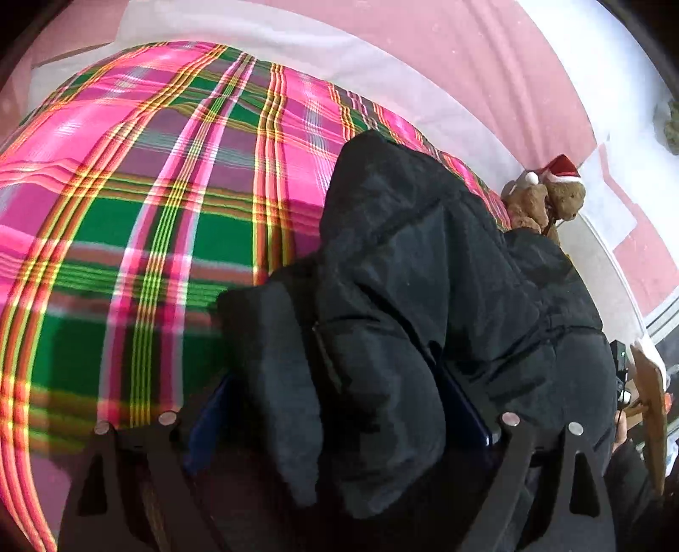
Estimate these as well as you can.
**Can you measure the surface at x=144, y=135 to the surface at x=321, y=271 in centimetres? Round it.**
Approx. 20 cm

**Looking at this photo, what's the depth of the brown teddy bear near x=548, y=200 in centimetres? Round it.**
Approx. 70 cm

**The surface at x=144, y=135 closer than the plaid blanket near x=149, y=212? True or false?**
False

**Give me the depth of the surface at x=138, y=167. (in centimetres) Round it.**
Approx. 12 cm

